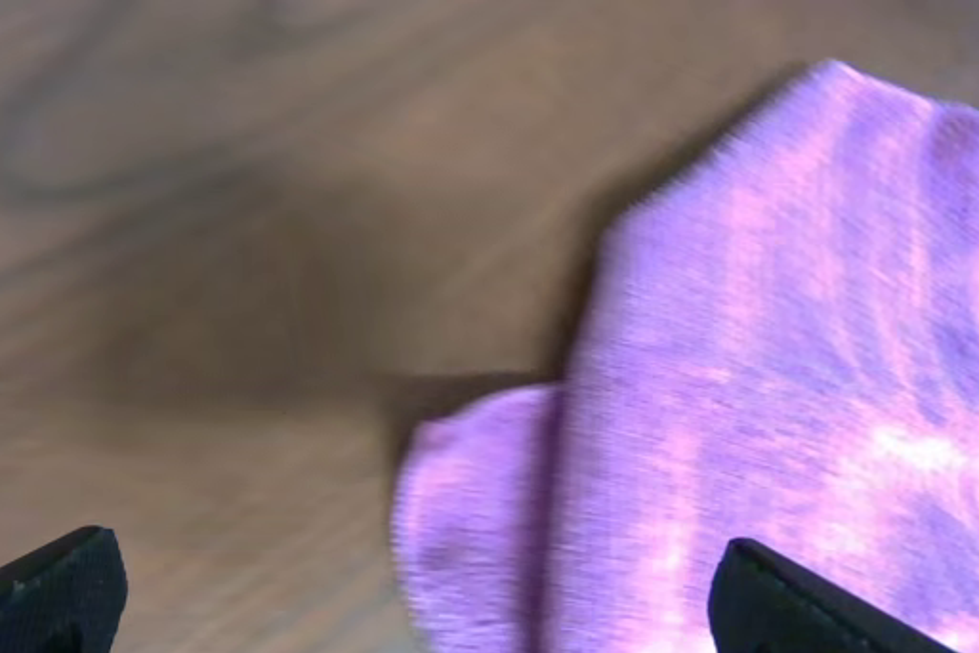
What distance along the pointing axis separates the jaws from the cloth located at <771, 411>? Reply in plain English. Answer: Approx. 3.8 inches.
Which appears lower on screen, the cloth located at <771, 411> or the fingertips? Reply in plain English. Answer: The fingertips are lower in the camera image.
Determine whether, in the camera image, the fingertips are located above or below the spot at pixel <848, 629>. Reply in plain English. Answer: The fingertips appear above the spot at pixel <848, 629> in the camera image.
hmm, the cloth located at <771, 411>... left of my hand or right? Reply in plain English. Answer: I'm going with right.
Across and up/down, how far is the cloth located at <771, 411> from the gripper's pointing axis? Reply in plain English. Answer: You'd move 4.5 inches right and 1.3 inches down.
